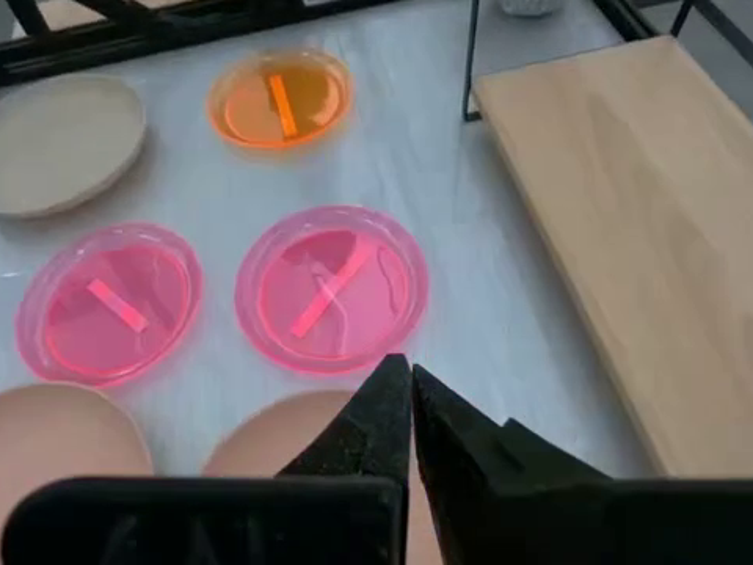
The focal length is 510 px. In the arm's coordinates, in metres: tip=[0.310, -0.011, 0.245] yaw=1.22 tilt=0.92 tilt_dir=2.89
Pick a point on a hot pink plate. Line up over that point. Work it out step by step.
Hot pink plate: at (330, 289)
Spot straight below the gripper: (419, 524)
Gap right in the picture ≈ -0.062 m
Gap up in the picture ≈ 0.175 m
Picture right, in the arm's axes = (cos(yaw), sin(yaw)) = (cos(1.22), sin(1.22)) = (0.344, 0.939)
Picture up, in the arm's axes = (-sin(yaw), cos(yaw)) = (-0.939, 0.344)
Move = gap right · picture right + gap up · picture up = -0.062 · (0.344, 0.939) + 0.175 · (-0.939, 0.344) = (-0.186, 0.002) m
Goal = tip + move = (0.310, -0.011) + (-0.186, 0.002) = (0.124, -0.009) m
Distance to move = √((-0.186)² + 0.002²) = 0.186 m
Lined up already (within 0.02 m)? 0.186 ≥ 0.02, so no
